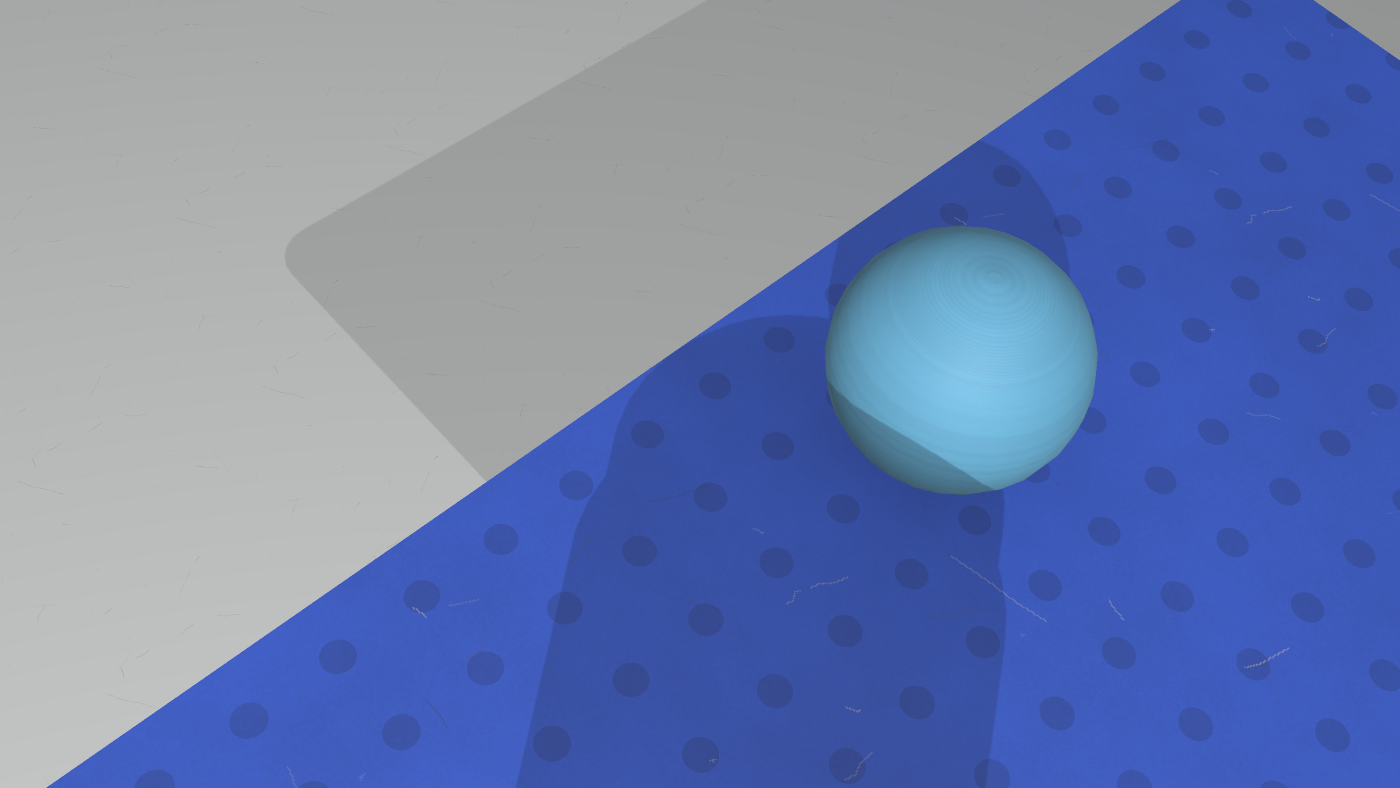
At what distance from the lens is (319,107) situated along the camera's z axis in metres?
1.30

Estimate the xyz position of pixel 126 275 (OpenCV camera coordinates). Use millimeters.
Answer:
(-432, -89, 1184)

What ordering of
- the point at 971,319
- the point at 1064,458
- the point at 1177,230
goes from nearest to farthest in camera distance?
1. the point at 971,319
2. the point at 1064,458
3. the point at 1177,230

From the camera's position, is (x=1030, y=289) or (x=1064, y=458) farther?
(x=1064, y=458)

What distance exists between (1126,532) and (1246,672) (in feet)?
0.13

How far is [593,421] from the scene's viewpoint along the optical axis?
34.9 cm

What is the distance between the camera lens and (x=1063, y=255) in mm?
390

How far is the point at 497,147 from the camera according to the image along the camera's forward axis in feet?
4.25

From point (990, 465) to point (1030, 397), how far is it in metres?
0.02

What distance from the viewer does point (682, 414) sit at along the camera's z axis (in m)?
0.35

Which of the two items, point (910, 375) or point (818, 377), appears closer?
point (910, 375)

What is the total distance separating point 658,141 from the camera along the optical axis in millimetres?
1317

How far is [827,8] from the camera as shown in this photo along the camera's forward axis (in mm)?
1428

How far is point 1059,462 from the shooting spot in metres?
0.36

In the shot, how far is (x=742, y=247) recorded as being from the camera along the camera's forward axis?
1264mm

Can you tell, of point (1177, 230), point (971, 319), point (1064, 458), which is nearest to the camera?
point (971, 319)

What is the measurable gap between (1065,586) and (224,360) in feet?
3.02

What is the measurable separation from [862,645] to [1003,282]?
0.08 m

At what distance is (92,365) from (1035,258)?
37.96 inches

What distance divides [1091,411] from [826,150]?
38.97 inches

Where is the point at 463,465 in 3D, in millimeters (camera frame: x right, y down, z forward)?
(-169, 51, 1126)

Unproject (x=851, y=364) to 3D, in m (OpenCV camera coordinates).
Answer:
(0.031, -0.006, 0.318)
